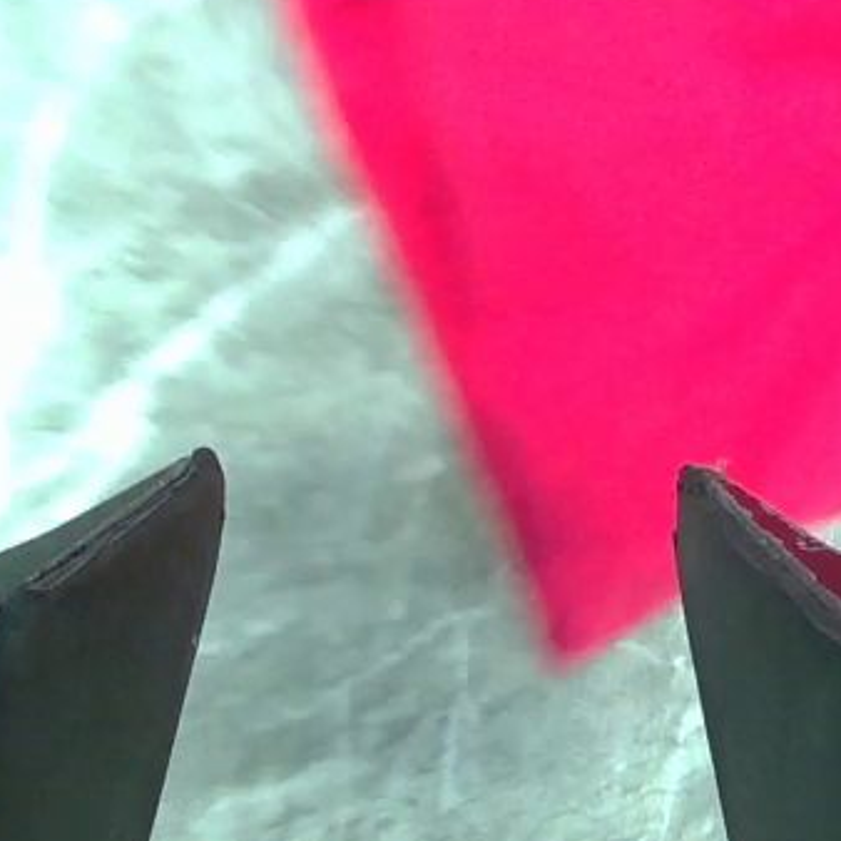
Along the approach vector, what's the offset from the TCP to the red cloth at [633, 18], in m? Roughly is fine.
0.15m.

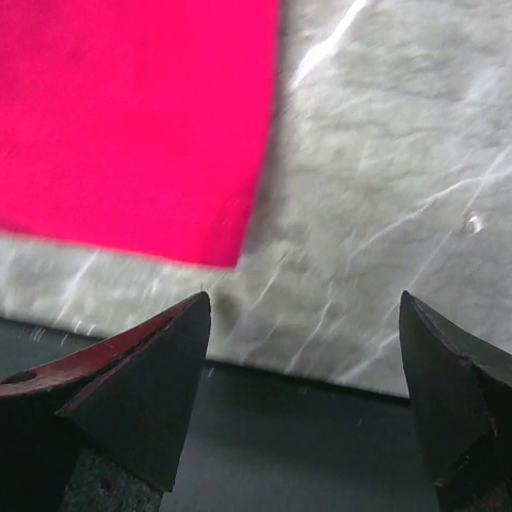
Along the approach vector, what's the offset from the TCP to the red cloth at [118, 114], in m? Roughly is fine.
0.05m.

